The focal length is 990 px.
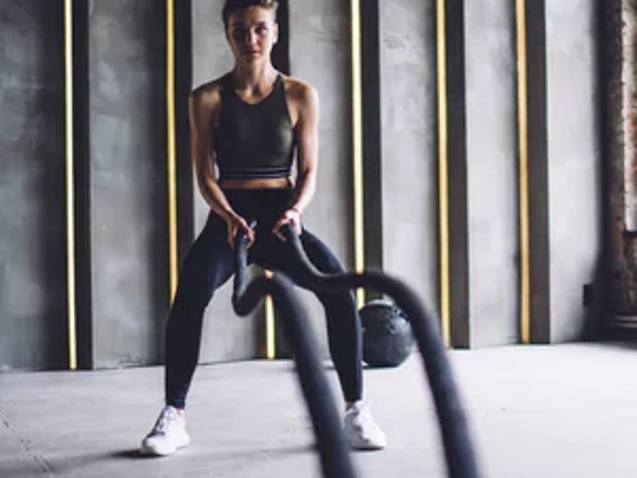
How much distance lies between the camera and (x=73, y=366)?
5.91m

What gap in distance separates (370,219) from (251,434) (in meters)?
3.13

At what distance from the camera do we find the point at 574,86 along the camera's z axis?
22.7 ft

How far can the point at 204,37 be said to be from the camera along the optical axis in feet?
19.9

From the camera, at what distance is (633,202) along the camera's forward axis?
688cm

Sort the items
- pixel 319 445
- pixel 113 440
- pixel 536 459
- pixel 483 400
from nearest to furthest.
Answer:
pixel 319 445 < pixel 536 459 < pixel 113 440 < pixel 483 400

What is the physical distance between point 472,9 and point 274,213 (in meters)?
3.92

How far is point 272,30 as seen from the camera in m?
3.24

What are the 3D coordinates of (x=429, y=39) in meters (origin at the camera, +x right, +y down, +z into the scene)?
(0.75, -1.34, 6.66)

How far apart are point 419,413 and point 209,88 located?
1.52 metres

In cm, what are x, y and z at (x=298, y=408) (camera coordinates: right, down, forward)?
(-8, 70, 411)

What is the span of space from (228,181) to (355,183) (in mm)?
3197

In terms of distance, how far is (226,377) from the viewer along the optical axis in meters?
5.36

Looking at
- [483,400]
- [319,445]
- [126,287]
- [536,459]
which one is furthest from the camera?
[126,287]

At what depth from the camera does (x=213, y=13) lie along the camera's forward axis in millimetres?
6105

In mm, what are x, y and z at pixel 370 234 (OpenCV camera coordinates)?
(342, -27, 6489)

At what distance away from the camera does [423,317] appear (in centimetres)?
111

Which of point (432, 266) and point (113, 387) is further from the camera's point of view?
point (432, 266)

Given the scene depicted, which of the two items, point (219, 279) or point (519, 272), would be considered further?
point (519, 272)

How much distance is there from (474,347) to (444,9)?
230 centimetres

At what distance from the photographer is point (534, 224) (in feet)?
22.5

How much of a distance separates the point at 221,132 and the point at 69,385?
2.35 metres

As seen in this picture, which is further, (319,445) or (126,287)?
(126,287)
